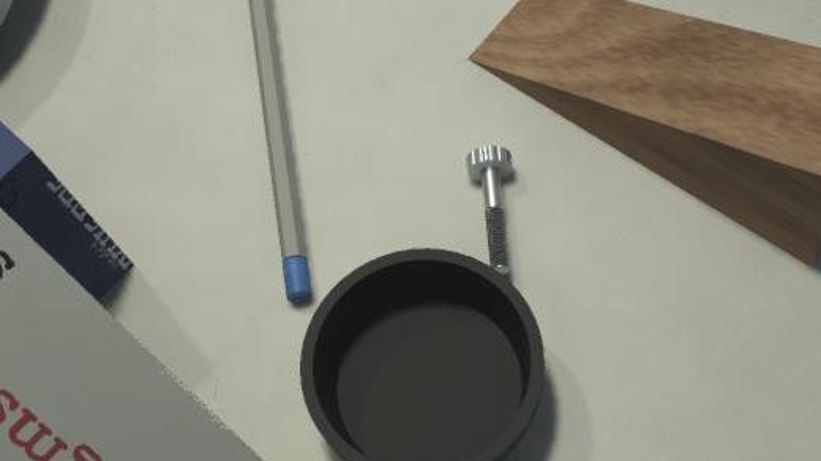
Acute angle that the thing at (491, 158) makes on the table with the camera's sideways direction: 87 deg
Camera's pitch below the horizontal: 64 deg
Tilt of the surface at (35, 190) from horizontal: 90 deg
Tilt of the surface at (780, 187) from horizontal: 90 deg
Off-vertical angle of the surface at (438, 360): 90 deg
